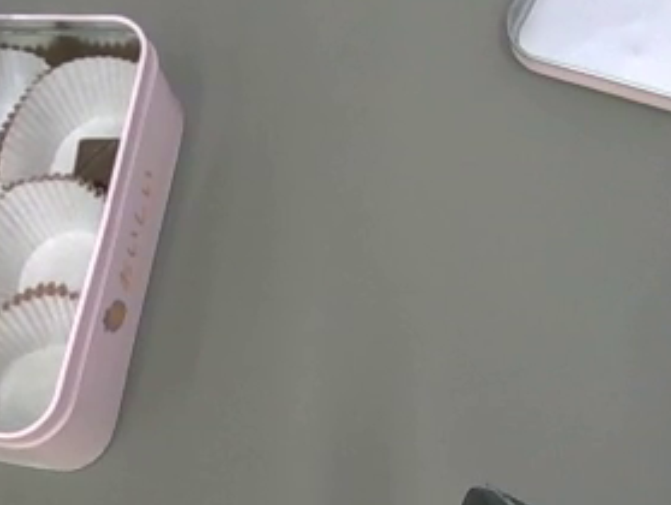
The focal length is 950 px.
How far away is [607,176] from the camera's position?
0.395 metres

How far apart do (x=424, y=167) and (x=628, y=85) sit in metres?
0.084

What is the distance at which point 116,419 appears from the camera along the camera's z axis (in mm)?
375

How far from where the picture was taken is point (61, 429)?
0.332 meters

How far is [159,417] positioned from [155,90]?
135 mm

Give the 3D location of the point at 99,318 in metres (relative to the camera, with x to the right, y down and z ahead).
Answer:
(-0.090, 0.025, 0.354)

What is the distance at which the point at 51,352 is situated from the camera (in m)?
0.378

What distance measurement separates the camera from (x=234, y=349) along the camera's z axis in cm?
38.3

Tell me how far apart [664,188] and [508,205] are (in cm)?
5.8

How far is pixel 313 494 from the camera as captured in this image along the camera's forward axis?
35.4cm

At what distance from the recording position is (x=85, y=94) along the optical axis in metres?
0.418

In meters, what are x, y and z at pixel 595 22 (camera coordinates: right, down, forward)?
(0.105, -0.093, 0.422)

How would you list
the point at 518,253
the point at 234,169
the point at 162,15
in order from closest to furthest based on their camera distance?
the point at 518,253 → the point at 234,169 → the point at 162,15

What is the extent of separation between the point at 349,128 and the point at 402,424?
13.3 cm

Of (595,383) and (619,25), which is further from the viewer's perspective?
(619,25)

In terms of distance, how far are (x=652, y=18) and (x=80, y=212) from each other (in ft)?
0.815

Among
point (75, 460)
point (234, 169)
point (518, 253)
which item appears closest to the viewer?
point (75, 460)

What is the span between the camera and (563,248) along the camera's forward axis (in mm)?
384

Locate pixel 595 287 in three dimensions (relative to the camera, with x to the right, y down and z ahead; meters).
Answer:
(0.097, 0.015, 0.376)

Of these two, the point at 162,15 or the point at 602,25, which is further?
the point at 162,15

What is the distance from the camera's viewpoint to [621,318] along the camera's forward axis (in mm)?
370

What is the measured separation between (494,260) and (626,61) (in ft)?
0.327

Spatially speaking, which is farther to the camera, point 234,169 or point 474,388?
point 234,169
